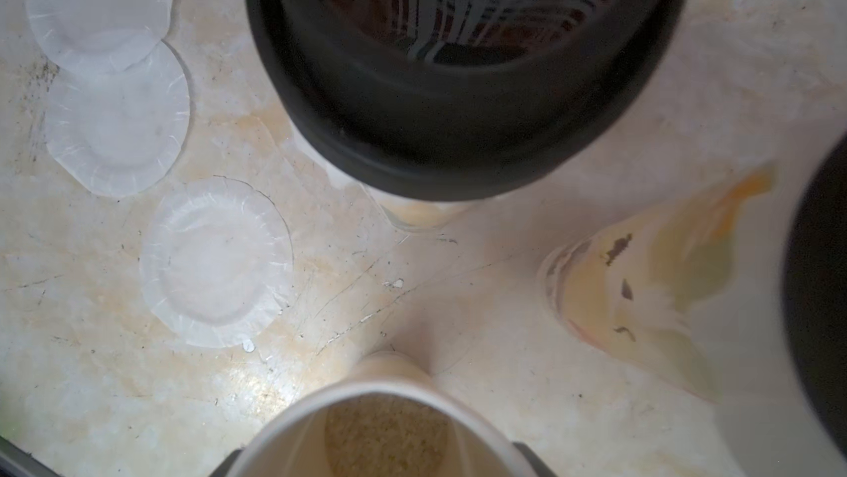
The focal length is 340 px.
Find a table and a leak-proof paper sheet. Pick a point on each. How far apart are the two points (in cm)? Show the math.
Table: pixel (48, 354), depth: about 25.7 cm
Leak-proof paper sheet: pixel (216, 263), depth: about 24.9 cm
Gap across the image: about 14.9 cm
Depth gap = 25.7 - 24.9 = 0.8 cm
Distance = sqrt(gap across the image^2 + depth gap^2) = sqrt(14.9^2 + 0.8^2) = 14.9 cm
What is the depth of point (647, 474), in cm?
22.9
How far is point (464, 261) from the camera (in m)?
0.238
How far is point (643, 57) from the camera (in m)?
0.063
